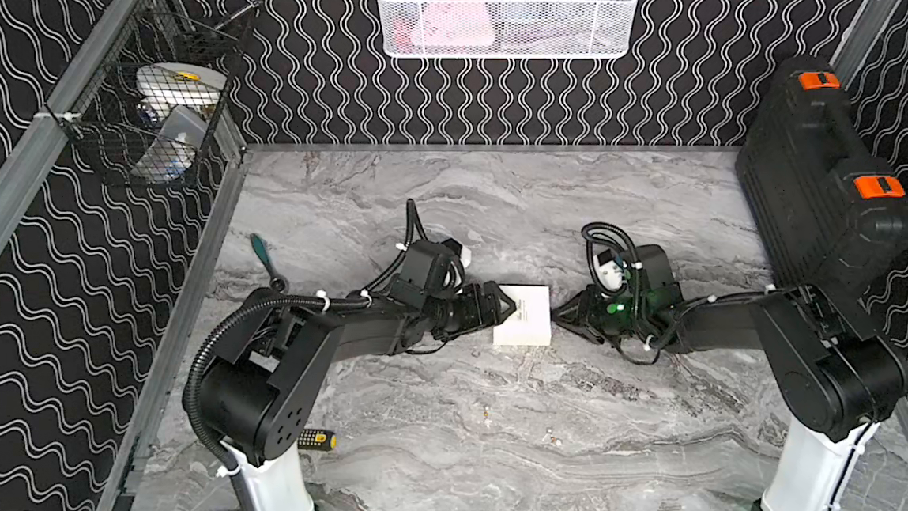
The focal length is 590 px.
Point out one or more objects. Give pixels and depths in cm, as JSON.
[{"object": "pink triangular card", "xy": [459, 14], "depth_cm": 87.9}, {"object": "black wire mesh basket", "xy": [153, 104], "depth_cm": 84.0}, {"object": "black plastic tool case", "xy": [802, 163], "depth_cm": 92.7}]
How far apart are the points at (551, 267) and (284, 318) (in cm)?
58.2
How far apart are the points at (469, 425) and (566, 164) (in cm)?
56.7
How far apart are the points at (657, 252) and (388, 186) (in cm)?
56.7
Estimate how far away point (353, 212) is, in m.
1.130
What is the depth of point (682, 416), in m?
0.887
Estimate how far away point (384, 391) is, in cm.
90.8
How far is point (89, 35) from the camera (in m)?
0.814
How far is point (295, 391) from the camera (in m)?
0.491
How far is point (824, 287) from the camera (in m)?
0.563
